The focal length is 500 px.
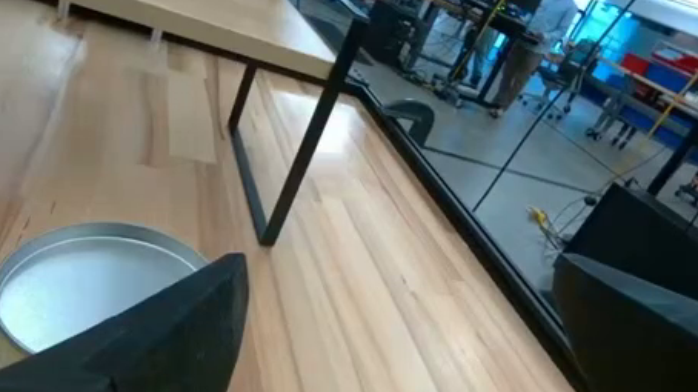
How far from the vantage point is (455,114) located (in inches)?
153.63

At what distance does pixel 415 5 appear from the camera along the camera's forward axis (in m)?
3.907

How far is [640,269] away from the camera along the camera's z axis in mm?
1849

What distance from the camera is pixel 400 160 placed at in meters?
0.642

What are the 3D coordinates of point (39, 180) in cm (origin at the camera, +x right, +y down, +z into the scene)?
(-20.6, -1.0, 33.6)

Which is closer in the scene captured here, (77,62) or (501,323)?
(501,323)

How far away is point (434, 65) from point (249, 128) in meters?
3.671

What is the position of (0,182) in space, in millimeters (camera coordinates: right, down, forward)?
(-221, -9, 320)

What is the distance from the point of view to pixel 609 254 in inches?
78.22

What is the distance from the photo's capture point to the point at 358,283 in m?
0.384

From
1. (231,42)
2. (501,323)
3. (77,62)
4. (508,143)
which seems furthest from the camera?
(508,143)

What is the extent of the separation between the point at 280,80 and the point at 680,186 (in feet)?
9.146

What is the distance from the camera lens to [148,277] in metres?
0.175

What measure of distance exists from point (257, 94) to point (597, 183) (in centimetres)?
349.8

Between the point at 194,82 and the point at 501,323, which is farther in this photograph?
the point at 194,82

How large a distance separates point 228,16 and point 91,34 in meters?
0.360

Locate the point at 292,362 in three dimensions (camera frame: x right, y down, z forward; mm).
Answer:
(-32, 96, 293)

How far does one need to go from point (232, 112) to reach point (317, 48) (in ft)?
0.715

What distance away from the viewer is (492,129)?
149.51 inches

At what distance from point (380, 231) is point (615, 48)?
3.891 m

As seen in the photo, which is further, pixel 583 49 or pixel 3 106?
pixel 583 49

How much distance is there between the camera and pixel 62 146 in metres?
0.377

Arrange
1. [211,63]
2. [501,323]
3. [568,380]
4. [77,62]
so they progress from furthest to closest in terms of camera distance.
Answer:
[211,63] → [77,62] → [501,323] → [568,380]
